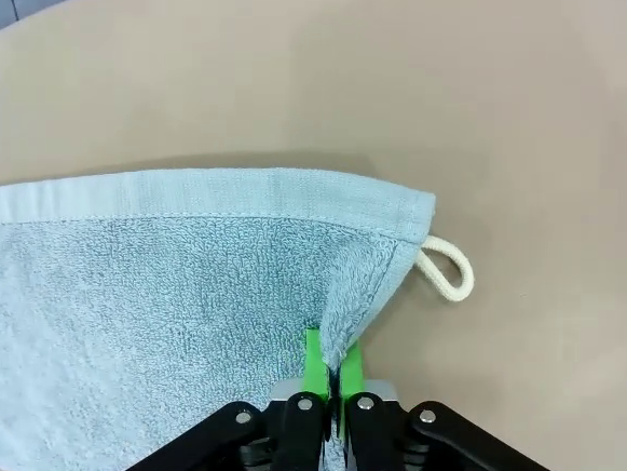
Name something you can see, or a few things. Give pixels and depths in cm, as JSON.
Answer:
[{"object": "grey-blue cloth", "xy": [193, 295], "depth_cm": 14.2}]

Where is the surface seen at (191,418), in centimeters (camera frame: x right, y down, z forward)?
(-5.3, 7.9, 15.1)

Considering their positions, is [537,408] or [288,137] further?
[537,408]

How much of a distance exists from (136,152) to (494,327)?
167 millimetres

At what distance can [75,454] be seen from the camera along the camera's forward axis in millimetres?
164

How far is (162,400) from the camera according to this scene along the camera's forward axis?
151 millimetres

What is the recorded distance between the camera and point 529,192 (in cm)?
14.1

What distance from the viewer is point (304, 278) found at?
0.137 metres

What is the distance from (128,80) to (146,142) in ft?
0.091

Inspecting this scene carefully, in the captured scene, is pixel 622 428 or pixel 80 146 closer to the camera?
pixel 80 146

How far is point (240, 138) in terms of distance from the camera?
5.59 inches

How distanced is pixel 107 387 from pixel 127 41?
0.495 feet

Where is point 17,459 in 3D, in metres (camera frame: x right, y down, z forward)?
(-0.195, 0.143, 0.169)

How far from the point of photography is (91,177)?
0.472 feet

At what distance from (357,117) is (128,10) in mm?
107

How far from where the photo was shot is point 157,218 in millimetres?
138

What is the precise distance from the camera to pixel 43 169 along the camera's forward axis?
0.147m
